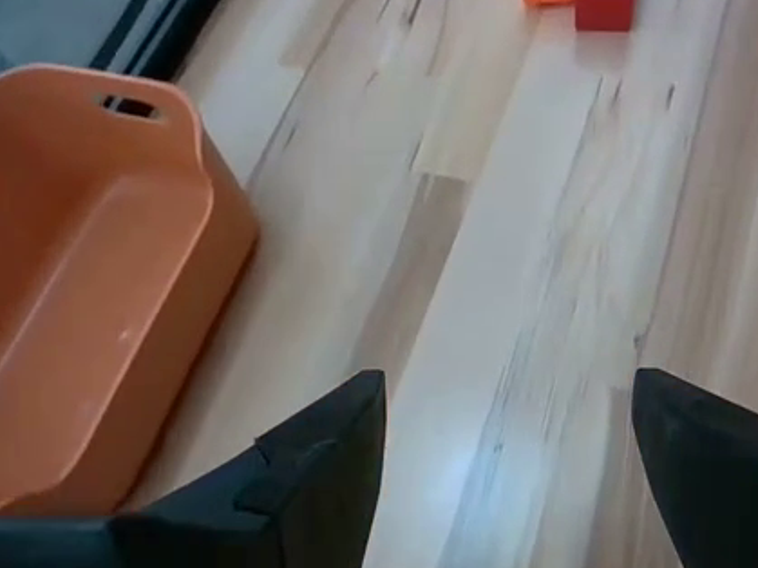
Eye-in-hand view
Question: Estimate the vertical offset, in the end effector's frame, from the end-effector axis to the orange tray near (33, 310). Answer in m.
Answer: Down: 0.062 metres.

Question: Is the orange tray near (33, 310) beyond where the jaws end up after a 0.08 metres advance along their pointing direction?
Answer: Yes.

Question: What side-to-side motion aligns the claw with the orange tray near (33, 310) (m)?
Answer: Left: 0.245 metres.

